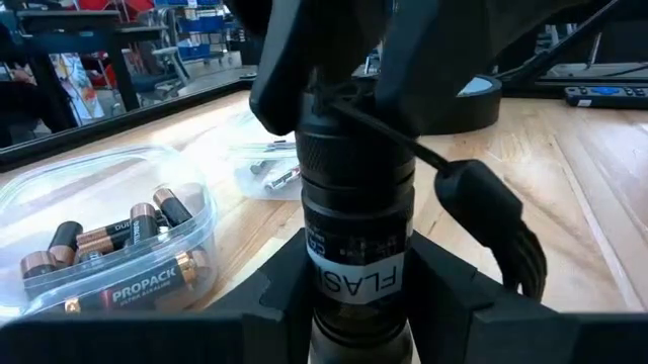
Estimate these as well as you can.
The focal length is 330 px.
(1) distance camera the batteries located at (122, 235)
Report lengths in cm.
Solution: 19.6 cm
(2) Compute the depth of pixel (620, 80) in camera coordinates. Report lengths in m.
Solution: 0.450 m
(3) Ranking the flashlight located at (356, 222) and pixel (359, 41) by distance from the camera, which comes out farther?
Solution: pixel (359, 41)
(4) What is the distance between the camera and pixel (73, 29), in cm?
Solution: 154.4 cm
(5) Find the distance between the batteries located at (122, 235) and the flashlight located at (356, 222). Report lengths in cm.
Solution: 18.1 cm
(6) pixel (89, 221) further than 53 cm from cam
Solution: no
